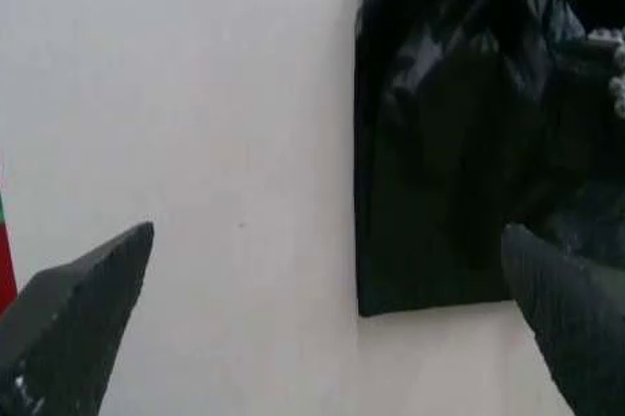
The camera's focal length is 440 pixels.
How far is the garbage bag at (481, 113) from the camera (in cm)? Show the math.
Physical span ~ 28.6 cm
Edge pixels: (354, 113), (613, 113)
Span in the image = 613 - 354 = 259 px
Depth = focal length * physical span / span in the image = 440 * 28.6 / 259 = 48.6 cm
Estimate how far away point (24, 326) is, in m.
0.082
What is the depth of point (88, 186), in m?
0.502
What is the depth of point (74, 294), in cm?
9.0
